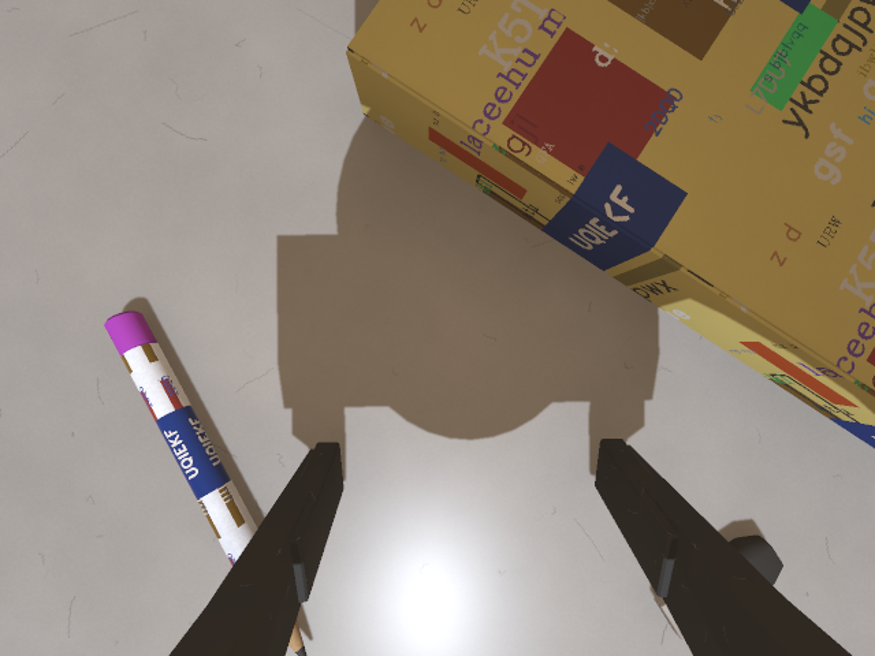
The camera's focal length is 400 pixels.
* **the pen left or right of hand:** Left
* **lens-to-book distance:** 4 inches
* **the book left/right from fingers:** Right by 2 inches
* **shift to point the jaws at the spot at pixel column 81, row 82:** Left by 5 inches, then up by 5 inches
